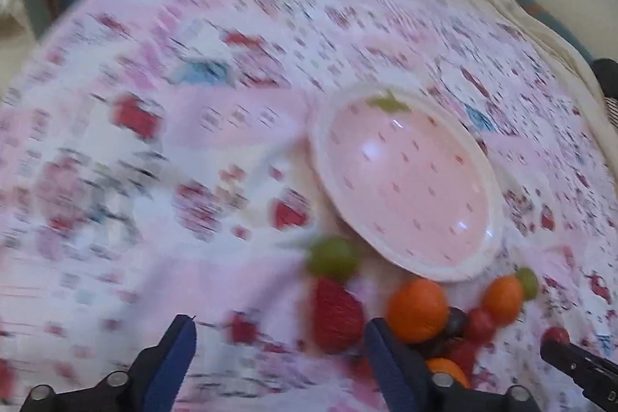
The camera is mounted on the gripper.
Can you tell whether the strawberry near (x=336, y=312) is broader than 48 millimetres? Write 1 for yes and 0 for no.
0
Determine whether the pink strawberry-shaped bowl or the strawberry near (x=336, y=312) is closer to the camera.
strawberry
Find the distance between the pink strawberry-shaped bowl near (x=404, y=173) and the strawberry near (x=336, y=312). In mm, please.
154
